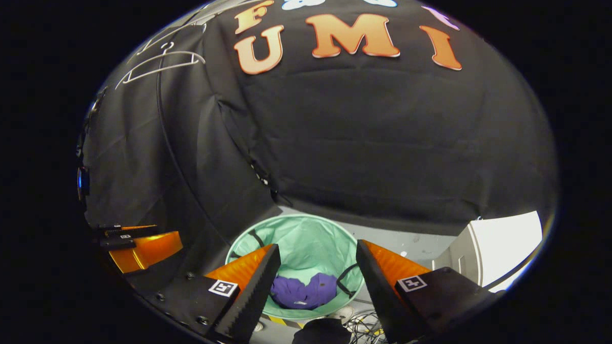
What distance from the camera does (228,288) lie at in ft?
0.198

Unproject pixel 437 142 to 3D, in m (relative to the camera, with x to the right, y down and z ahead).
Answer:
(0.609, -0.166, 0.566)

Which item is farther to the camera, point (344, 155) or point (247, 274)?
point (344, 155)

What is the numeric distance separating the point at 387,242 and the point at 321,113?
0.952 meters

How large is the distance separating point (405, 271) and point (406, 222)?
1.042 metres

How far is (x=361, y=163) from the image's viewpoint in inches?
30.85

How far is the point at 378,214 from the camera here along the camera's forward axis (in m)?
0.924

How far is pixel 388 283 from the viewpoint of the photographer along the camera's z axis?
6.7 centimetres

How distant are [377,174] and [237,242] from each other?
0.720 meters

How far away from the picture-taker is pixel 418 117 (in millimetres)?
550

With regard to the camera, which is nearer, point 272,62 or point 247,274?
point 247,274

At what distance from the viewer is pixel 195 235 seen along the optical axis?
660 mm

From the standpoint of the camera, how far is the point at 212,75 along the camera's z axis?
0.694 metres

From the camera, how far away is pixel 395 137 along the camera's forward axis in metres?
0.645

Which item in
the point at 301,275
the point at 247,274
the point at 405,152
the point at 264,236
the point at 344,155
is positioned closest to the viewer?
the point at 247,274

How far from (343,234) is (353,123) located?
0.532 meters

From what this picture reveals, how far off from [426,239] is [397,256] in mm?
1090

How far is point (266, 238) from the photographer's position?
477 mm

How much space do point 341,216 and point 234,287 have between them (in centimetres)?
104.8

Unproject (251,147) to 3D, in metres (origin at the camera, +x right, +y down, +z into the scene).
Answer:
(-0.328, -0.171, 0.933)

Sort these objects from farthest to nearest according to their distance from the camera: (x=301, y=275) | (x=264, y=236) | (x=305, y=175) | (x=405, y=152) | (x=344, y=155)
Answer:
(x=305, y=175) → (x=344, y=155) → (x=405, y=152) → (x=301, y=275) → (x=264, y=236)

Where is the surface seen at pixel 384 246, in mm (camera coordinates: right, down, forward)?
(494, 533, 838)

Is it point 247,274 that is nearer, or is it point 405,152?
point 247,274
